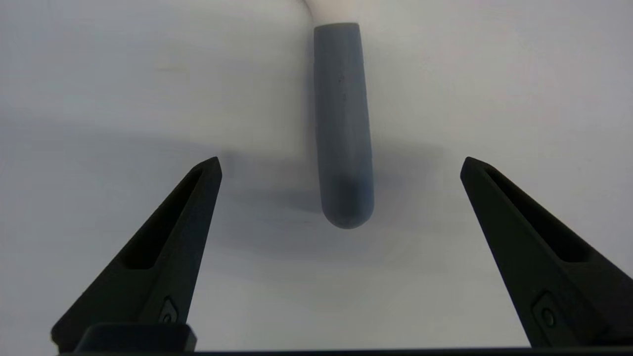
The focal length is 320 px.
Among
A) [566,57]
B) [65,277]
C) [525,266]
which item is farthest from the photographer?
[65,277]

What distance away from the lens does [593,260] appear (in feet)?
0.245

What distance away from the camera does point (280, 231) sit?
0.165 meters

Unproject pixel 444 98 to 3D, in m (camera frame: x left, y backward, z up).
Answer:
(-0.057, -0.147, 0.039)

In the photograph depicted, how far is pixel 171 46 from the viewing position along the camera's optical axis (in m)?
0.131

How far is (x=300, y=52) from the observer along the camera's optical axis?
0.136m

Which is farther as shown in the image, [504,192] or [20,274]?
[20,274]

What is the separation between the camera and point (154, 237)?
84mm

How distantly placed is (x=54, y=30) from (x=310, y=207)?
13.0 cm

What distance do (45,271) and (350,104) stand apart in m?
0.177

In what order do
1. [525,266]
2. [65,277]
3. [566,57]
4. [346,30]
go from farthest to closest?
[65,277]
[566,57]
[346,30]
[525,266]

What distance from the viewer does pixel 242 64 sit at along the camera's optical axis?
13.6cm

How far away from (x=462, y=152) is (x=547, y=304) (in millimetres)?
92

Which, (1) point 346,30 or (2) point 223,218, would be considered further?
(2) point 223,218

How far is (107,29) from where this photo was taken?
12.8 centimetres

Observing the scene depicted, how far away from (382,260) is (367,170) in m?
0.063

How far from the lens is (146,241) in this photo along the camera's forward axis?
0.081 metres

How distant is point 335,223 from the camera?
0.148 metres

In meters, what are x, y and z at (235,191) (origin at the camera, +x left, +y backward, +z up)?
(0.042, -0.155, -0.004)

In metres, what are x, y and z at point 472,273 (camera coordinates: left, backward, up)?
(-0.087, -0.183, -0.053)

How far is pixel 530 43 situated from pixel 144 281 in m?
0.172

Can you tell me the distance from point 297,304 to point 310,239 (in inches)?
1.72

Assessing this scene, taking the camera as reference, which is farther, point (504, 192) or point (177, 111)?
point (177, 111)
